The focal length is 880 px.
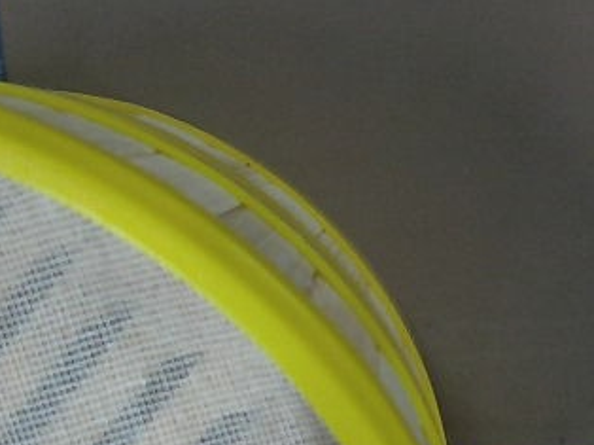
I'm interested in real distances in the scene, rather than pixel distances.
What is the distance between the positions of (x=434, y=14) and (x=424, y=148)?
0.034 m

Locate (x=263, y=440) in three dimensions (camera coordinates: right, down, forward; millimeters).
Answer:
(-6, 39, 157)

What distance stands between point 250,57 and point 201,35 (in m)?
0.014

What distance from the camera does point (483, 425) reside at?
0.236 meters

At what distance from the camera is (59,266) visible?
16.1 cm

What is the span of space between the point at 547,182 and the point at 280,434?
0.366 ft

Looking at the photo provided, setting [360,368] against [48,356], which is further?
[48,356]

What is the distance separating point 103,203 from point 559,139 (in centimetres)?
14.2

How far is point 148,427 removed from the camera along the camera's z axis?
0.531 ft

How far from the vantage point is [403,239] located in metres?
0.234

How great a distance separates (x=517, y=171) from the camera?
23.0 cm

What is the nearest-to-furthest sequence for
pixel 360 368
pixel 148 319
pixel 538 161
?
pixel 360 368 < pixel 148 319 < pixel 538 161

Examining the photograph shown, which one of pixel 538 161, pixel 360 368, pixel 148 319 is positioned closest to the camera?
pixel 360 368

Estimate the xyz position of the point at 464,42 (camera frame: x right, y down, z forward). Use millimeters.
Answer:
(43, -46, 229)

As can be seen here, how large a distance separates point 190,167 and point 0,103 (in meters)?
0.032

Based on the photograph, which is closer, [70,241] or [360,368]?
[360,368]

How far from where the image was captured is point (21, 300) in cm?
16.4

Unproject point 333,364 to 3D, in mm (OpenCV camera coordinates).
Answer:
(5, 20, 122)

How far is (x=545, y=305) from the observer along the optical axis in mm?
232

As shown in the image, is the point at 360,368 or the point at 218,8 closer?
the point at 360,368

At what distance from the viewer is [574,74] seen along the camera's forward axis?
0.227 metres

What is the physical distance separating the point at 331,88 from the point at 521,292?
0.241 feet

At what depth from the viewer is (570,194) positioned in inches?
9.01
